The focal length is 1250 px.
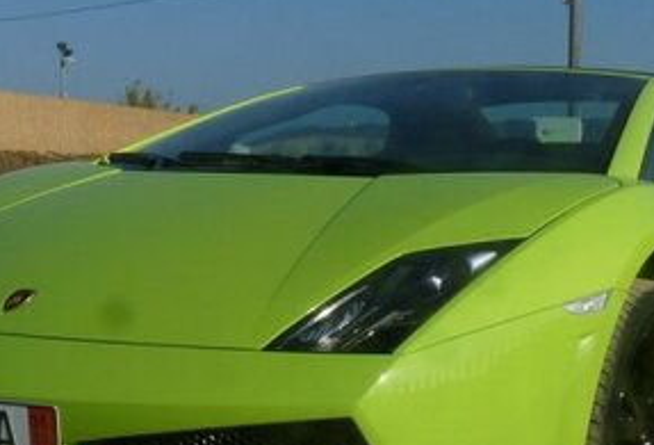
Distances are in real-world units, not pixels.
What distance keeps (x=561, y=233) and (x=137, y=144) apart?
5.63 feet

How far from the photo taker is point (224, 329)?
235 cm

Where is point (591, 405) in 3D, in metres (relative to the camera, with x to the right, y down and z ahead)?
(0.53, 0.37, 2.50)

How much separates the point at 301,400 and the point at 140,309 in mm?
436

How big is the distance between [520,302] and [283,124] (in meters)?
1.50

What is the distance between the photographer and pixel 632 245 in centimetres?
266

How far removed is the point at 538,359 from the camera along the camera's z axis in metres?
2.38

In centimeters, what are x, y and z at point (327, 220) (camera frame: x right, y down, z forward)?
(0, -1, 267)

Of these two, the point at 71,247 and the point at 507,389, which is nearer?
the point at 507,389

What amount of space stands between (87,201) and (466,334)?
118cm

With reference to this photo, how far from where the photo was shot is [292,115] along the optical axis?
12.5 ft

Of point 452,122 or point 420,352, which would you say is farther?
point 452,122

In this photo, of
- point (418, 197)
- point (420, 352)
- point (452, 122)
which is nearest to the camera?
point (420, 352)

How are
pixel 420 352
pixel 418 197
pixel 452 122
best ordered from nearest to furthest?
pixel 420 352 < pixel 418 197 < pixel 452 122

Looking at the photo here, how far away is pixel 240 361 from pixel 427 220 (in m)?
0.52

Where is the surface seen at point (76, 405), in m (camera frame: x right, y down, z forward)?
(-0.45, 0.33, 2.29)

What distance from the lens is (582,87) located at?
3.58 meters

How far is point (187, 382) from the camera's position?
2.26m

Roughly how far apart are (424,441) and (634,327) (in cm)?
64

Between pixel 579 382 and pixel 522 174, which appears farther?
pixel 522 174

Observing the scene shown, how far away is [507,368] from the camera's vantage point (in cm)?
233

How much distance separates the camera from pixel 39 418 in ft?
7.59

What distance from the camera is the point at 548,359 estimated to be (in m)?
2.40
